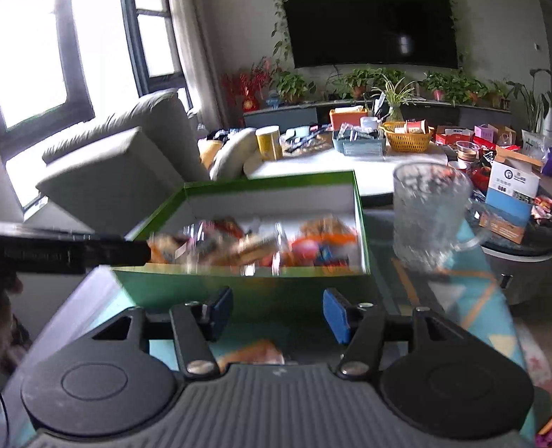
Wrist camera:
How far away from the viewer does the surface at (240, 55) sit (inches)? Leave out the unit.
85.4
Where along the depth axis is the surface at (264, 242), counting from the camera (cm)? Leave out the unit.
29.3
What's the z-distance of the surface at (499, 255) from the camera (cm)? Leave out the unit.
48.7
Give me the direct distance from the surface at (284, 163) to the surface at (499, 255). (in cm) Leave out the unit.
74.1
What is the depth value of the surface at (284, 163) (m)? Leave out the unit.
0.901
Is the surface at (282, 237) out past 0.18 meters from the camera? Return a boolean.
True
